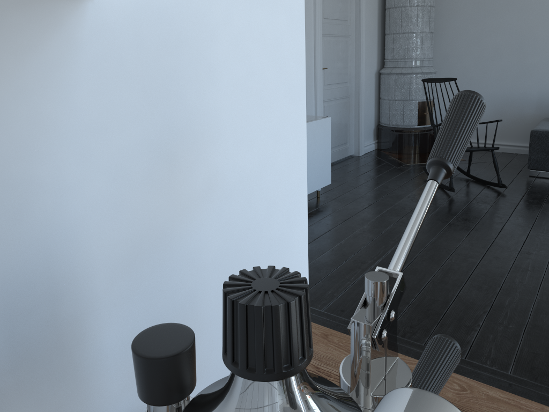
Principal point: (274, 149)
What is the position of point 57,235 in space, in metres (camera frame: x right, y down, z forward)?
(-0.17, 0.07, 0.38)

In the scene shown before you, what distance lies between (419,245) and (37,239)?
3.09 metres

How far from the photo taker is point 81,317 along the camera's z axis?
1.32ft

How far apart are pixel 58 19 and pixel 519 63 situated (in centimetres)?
625

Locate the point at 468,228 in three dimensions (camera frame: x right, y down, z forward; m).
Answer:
(1.42, 0.58, 3.45)

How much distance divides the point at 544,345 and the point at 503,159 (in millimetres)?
3933

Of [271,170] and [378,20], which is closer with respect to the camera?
[271,170]

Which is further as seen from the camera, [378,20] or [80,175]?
[378,20]

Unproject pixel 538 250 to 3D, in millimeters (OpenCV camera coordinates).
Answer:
(1702, 649, 3048)

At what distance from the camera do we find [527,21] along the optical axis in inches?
219

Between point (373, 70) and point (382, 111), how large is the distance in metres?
0.56

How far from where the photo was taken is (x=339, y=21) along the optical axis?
542 cm

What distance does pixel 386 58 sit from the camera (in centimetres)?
612

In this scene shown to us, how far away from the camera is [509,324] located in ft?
7.34

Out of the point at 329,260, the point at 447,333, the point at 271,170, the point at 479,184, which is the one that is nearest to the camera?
the point at 271,170

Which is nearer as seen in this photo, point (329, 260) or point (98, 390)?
point (98, 390)

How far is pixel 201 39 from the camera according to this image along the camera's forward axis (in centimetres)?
49

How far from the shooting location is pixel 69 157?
1.25 feet

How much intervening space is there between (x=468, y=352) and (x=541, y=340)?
1.17 feet

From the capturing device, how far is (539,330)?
2186 millimetres

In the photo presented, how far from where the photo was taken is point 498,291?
2.55m

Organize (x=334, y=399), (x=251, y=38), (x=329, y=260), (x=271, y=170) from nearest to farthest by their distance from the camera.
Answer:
(x=334, y=399), (x=251, y=38), (x=271, y=170), (x=329, y=260)

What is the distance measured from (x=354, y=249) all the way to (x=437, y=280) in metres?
0.61
